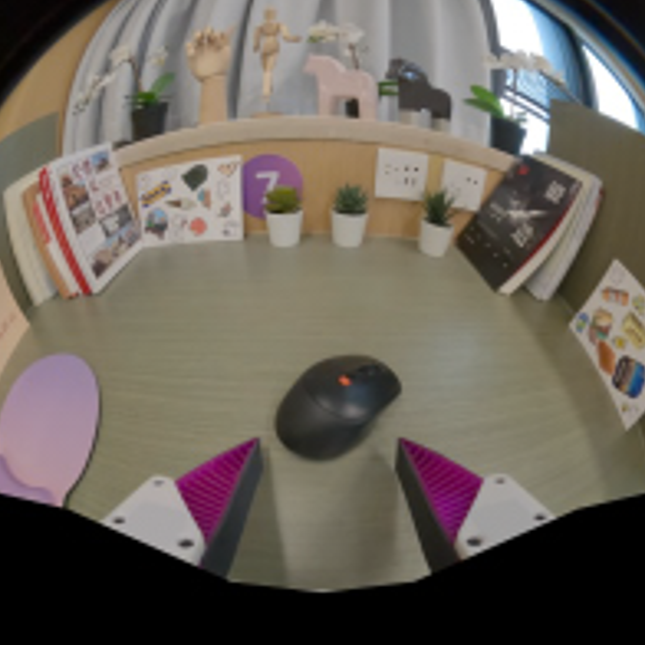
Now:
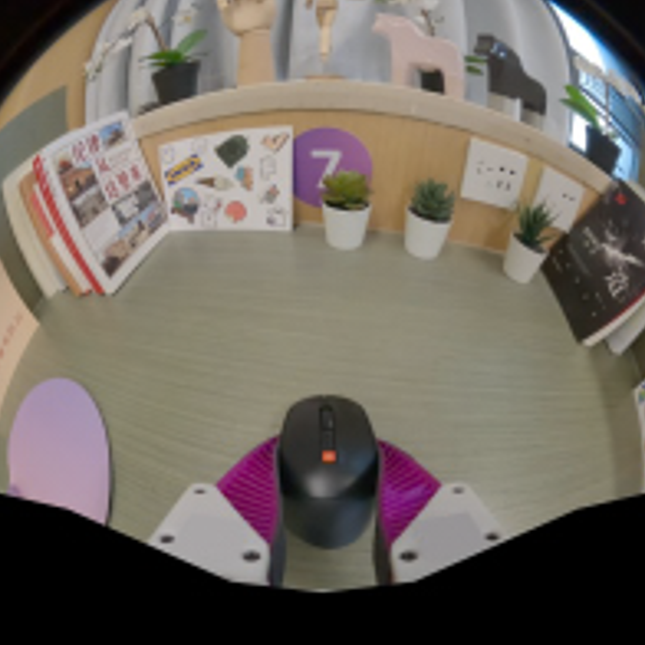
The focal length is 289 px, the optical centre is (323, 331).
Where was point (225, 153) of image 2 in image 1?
[189, 179]
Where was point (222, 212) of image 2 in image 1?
[187, 227]
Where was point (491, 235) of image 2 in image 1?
[407, 225]
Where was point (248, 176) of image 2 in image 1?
[207, 197]
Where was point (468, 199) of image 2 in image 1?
[381, 197]
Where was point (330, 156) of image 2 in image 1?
[270, 176]
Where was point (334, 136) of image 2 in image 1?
[273, 160]
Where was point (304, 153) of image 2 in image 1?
[251, 175]
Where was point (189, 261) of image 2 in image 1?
[162, 265]
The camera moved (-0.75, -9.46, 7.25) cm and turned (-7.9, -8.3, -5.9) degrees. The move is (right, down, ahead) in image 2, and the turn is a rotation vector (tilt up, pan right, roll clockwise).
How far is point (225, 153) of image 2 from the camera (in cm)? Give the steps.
Same point in image 1: (189, 179)
Lens distortion: too large to triangulate
Depth by eye ≈ 32.1 cm
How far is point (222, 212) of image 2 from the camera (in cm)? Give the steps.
Same point in image 1: (187, 227)
Lens distortion: too large to triangulate
Depth by eye ≈ 38.0 cm
